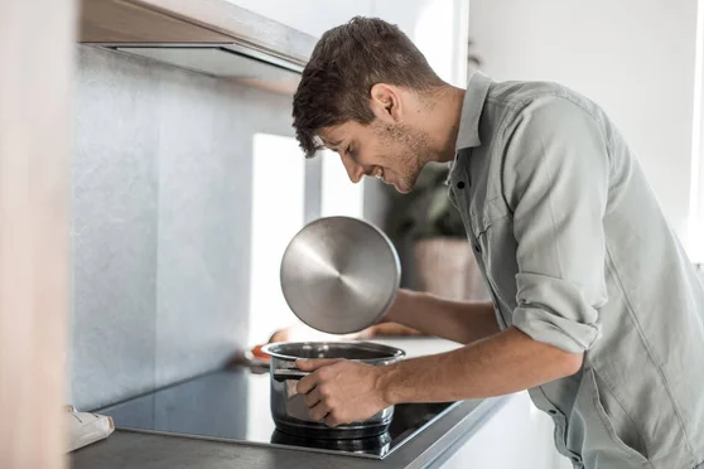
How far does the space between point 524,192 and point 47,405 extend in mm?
819

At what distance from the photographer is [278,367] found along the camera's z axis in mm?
1428

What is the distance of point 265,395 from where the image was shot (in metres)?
1.83

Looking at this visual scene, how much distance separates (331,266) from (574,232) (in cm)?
64

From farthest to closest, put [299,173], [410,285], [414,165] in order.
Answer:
[410,285], [299,173], [414,165]

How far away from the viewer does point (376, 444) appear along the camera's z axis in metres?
1.41

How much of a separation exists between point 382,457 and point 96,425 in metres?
0.43

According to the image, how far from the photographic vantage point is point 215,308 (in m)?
2.06

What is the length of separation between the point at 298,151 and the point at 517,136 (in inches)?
50.7

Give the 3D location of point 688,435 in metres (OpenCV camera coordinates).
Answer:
(0.45, 0.27, 1.25)

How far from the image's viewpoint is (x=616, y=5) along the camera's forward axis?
3129 millimetres

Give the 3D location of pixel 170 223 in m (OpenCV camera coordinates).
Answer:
(-0.36, -0.02, 1.88)

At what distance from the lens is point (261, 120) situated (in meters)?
2.22

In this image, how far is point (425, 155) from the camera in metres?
1.37

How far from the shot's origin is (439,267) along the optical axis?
9.36 ft

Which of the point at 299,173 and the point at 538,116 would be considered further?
the point at 299,173

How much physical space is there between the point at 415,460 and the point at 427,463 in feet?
0.18

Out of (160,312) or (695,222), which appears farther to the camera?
(695,222)

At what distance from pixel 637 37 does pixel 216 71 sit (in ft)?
5.81

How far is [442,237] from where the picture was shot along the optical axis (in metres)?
2.97

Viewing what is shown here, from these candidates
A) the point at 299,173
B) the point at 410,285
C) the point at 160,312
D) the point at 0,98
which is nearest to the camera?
the point at 0,98

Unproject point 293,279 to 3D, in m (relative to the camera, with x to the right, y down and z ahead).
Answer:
(-0.11, 0.08, 1.71)

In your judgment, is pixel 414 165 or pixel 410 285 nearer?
pixel 414 165
